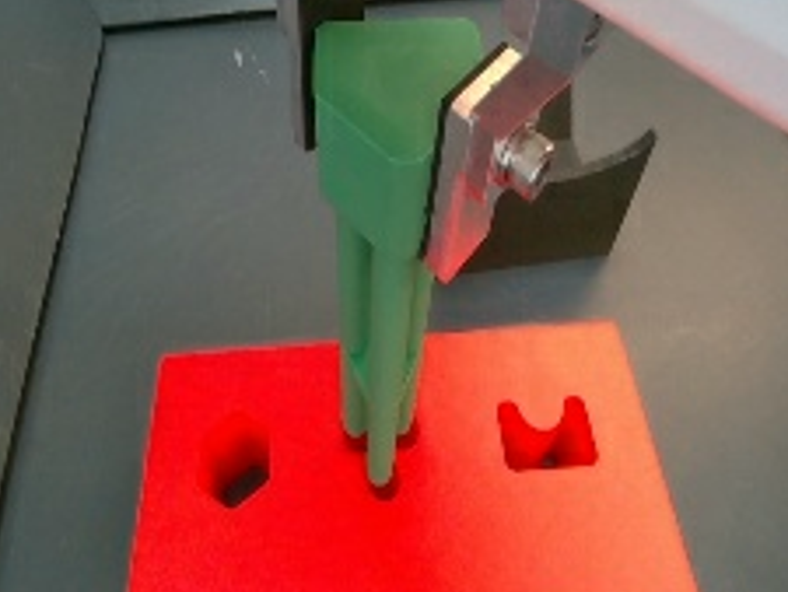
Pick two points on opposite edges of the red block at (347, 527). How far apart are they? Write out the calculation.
True span ~ 22.9 cm
Edge pixels: (138, 527), (674, 527)
Span in pixels = 674 - 138 = 536 px
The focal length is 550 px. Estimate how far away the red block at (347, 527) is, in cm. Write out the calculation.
Distance = focal length * true span / span in pixels = 550 * 22.9 / 536 = 23.5 cm
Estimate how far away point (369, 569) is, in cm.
22.6
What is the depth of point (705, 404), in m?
0.31
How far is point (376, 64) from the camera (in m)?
0.13
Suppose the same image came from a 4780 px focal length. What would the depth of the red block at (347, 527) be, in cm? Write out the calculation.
Distance = focal length * true span / span in pixels = 4780 * 22.9 / 536 = 204.2 cm
